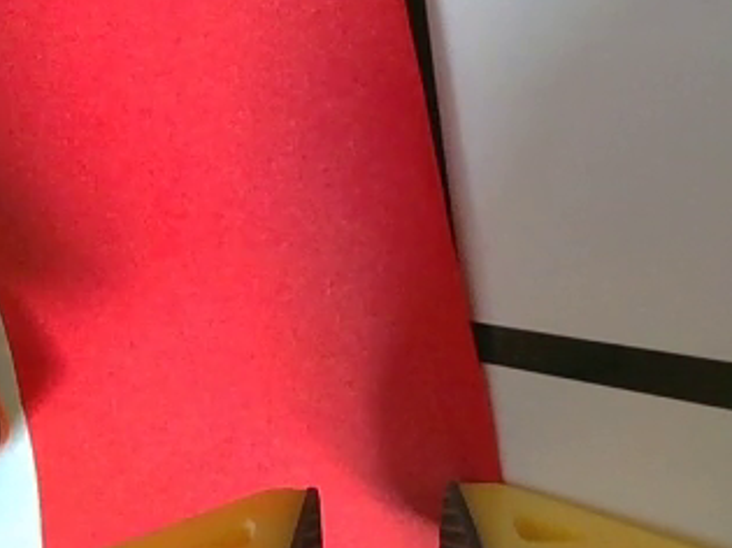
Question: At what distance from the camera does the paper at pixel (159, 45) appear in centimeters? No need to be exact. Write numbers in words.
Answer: eleven centimetres

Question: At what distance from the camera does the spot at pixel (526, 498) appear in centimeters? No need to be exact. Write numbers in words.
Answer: nine centimetres

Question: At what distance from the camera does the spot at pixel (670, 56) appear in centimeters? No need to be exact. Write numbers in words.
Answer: seven centimetres

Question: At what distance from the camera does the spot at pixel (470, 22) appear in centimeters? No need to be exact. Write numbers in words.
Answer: eight centimetres

